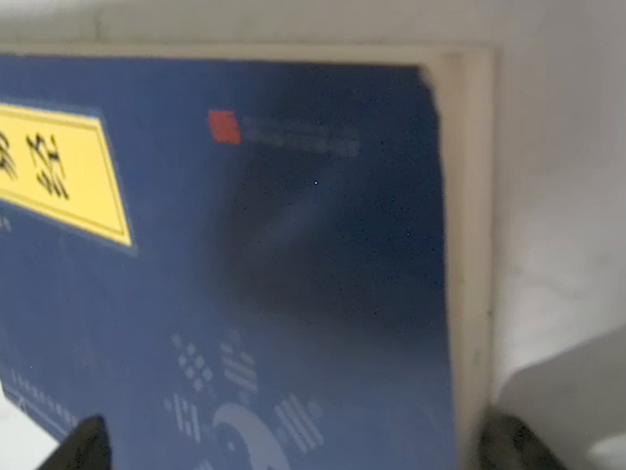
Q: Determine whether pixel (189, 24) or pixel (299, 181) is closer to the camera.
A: pixel (299, 181)
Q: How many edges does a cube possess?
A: Twelve.
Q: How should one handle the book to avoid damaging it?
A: Grip it gently, without bending the cover.
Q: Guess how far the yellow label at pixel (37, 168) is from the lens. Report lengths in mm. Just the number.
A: 137
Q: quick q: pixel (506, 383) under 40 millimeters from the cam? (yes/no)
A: no
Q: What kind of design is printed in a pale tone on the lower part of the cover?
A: A yin-yang symbol surrounded by trigrams.
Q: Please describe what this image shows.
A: A dark blue book with a yellow title panel, a small red mark and pale printed symbols lies on a light surface, with dark gripper tips visible at the lower edge.
